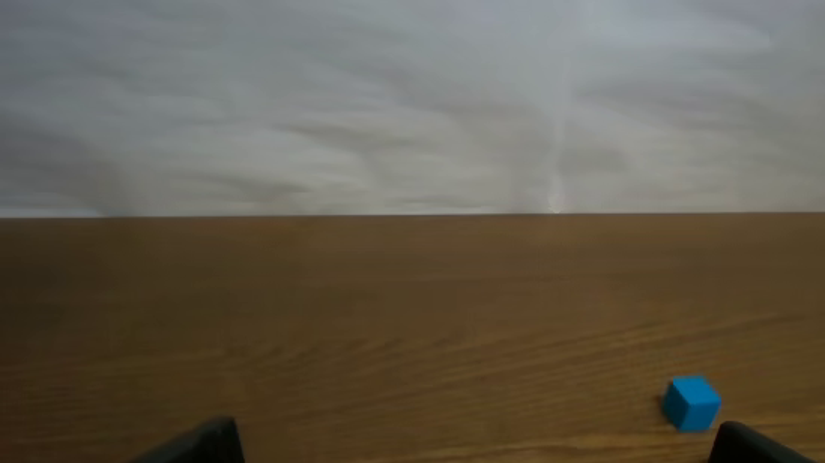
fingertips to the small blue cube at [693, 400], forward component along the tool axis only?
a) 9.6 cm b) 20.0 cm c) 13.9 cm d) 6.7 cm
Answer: b
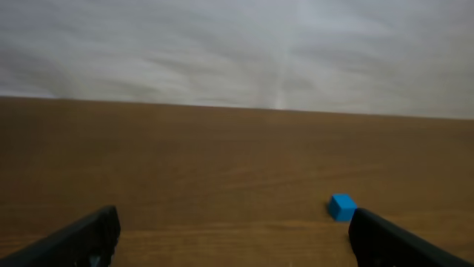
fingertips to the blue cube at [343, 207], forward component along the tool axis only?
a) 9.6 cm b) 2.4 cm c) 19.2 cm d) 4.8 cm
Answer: c
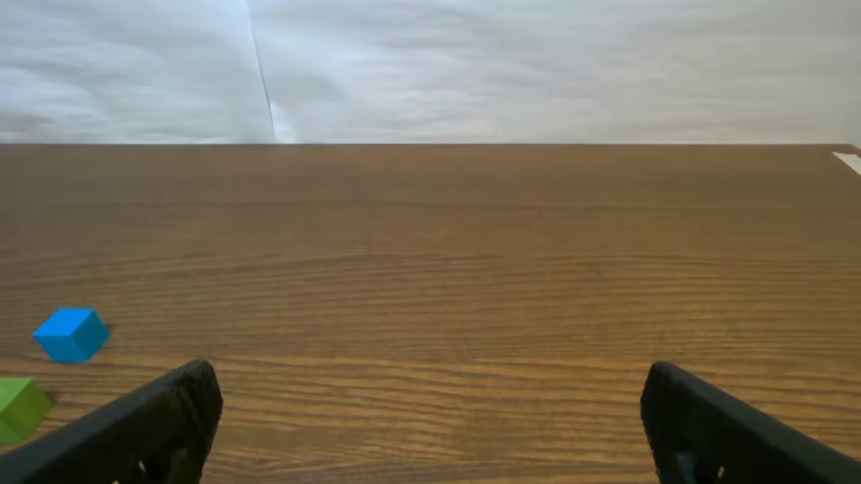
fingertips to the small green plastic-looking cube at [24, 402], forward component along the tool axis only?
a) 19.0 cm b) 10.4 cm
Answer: b
